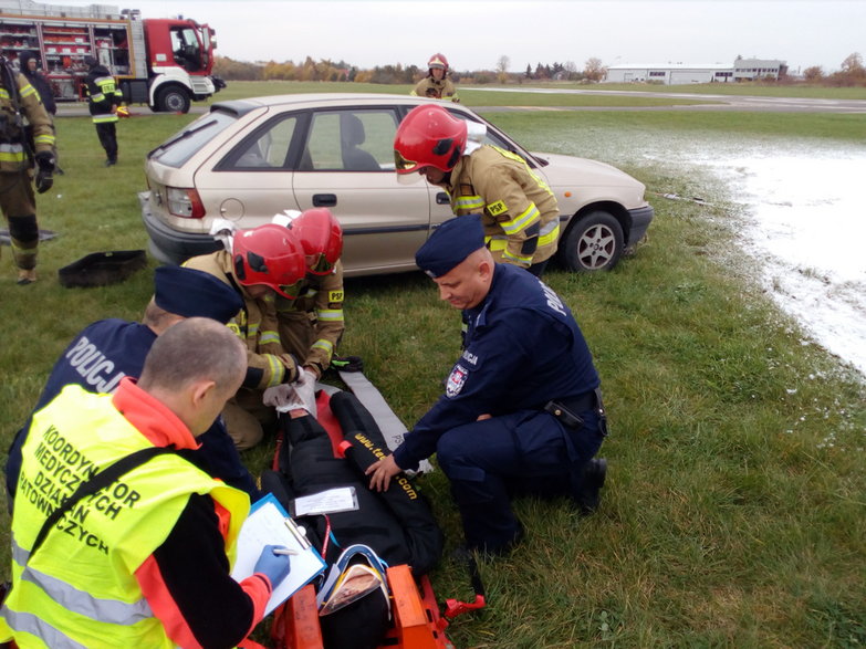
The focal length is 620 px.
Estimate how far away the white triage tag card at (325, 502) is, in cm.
259.4
